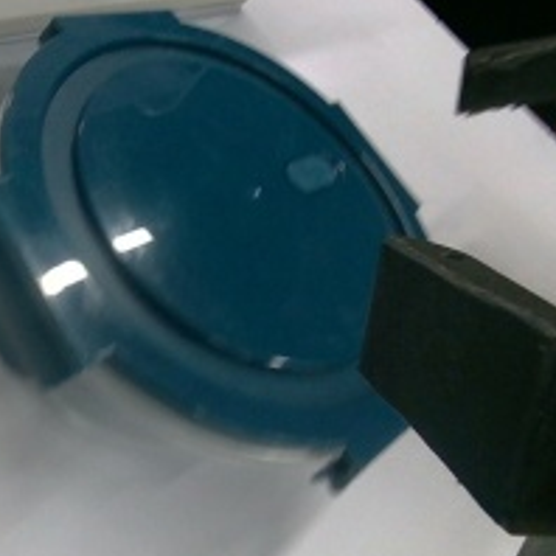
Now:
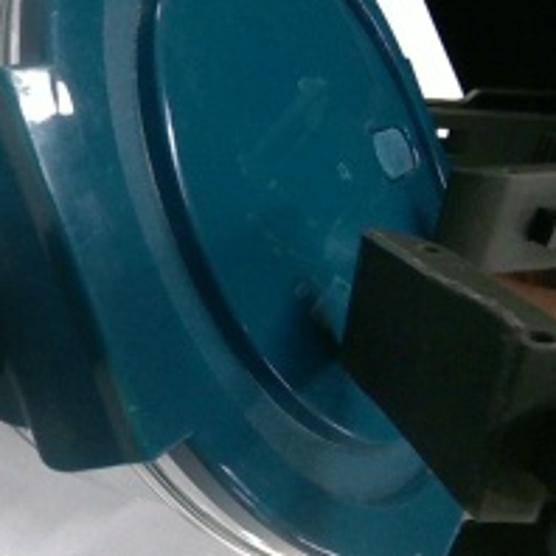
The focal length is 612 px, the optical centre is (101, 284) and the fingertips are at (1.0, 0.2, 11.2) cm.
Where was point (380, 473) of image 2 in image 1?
[319, 392]
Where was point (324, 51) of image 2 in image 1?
[230, 119]
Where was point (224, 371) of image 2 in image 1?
[161, 332]
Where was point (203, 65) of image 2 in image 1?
[119, 158]
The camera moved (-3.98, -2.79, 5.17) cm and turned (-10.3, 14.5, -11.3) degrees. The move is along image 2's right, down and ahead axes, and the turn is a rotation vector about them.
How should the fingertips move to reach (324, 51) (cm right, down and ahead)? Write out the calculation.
In image 1: (230, 119)
Lens distortion: small
Corrected for the turn = (230, 119) rotated by (10.3, -14.5, 11.3) degrees = (119, 15)
Parallax in x = 119 - 324 = -205 px
Pixels from centre = 119 - 101 = 18 px
Depth = (focal length * move right - pixels from centre * move ahead) / parallax = (612 * (-3.98) - 18 * 5.17) / (-205) = (-2435.76 - 93.06) / (-205) = -2528.82 / (-205) = 12.3 cm
Right of the camera = (x - centre x) * depth / focal length = (324 - 101) * 12.3 / 612 = 4.5 cm
Down from the camera = (y - centre y) * depth / focal length = (51 - 284) * 12.3 / 612 = -4.7 cm
From the fingertips = (right, down, depth) - fingertips = (4.5, -4.7, 12.3) - (1.0, 0.2, 11.2) = (3.5, -4.9, 1.1) cm
Would the fingertips close on that exact spot? no
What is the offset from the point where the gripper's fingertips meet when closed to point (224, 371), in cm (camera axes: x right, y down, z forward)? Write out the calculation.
In image 1: (161, 332)
Lens distortion: small
Corrected for the turn = (161, 332) rotated by (10.3, -14.5, 11.3) degrees = (6, 217)
Parallax in x = 6 - 224 = -218 px
Pixels from centre = 6 - 101 = -95 px
Depth = (focal length * move right - pixels from centre * move ahead) / parallax = (612 * (-3.98) - (-95) * 5.17) / (-218) = (-2435.76 - (-491.15)) / (-218) = -1944.61 / (-218) = 8.9 cm
Right of the camera = (x - centre x) * depth / focal length = (224 - 101) * 8.9 / 612 = 1.8 cm
Down from the camera = (y - centre y) * depth / focal length = (371 - 284) * 8.9 / 612 = 1.3 cm
From the fingertips = (right, down, depth) - fingertips = (1.8, 1.3, 8.9) - (1.0, 0.2, 11.2) = (0.8, 1.1, -2.3) cm
Would the fingertips close on that exact spot? yes
